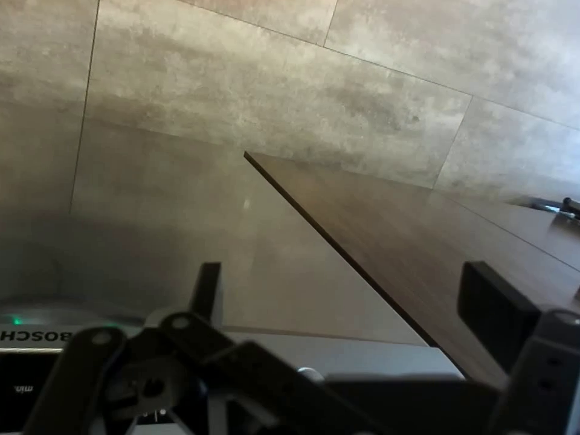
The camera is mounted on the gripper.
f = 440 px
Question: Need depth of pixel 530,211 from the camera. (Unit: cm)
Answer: Its depth is about 128.2 centimetres.

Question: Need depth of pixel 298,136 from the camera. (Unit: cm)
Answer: Its depth is about 104.6 centimetres.

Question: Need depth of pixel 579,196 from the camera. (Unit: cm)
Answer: Its depth is about 148.9 centimetres.

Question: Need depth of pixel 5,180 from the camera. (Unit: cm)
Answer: Its depth is about 44.7 centimetres.

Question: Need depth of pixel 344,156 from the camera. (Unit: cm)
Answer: Its depth is about 111.2 centimetres.

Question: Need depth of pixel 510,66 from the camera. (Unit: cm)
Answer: Its depth is about 118.1 centimetres.

